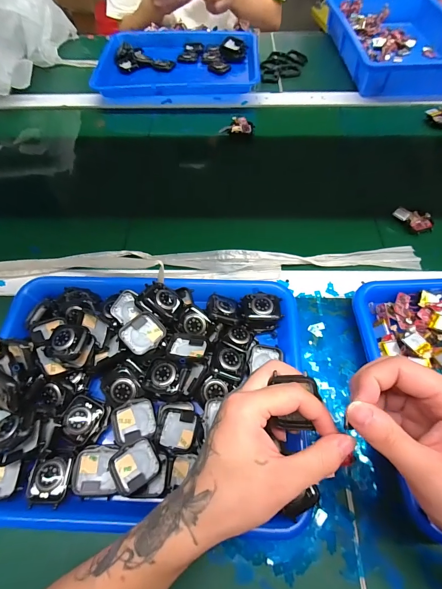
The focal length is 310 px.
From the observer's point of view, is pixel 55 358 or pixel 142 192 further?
pixel 142 192

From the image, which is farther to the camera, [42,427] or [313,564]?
[42,427]

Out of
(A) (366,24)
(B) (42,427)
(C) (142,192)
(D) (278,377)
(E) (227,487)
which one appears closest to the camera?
(E) (227,487)

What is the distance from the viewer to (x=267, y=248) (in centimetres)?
143.7

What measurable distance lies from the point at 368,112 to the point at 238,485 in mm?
699

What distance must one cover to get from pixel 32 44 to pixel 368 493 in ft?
3.119

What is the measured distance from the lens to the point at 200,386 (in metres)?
0.320

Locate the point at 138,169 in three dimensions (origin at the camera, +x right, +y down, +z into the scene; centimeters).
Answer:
(-34.9, -52.9, 130.2)

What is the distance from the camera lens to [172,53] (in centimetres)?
69.2

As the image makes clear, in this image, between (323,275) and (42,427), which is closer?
(42,427)

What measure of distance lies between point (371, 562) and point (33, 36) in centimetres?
99.9

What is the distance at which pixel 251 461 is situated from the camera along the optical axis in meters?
0.198

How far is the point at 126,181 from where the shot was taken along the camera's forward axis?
136.2 centimetres

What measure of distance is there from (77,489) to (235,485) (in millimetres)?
171

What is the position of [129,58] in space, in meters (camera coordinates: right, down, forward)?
(-0.190, -0.490, 0.638)

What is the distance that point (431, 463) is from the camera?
17.9cm

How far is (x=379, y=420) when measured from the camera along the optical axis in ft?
0.638

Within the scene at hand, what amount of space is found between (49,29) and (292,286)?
77.7 cm

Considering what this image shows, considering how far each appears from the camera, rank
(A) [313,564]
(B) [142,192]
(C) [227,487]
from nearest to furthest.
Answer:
(C) [227,487] → (A) [313,564] → (B) [142,192]

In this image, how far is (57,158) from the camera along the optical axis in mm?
775

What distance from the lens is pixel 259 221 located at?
54.93 inches

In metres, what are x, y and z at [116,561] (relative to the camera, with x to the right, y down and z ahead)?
(-0.068, 0.175, 0.202)

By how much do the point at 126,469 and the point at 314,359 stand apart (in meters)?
0.227
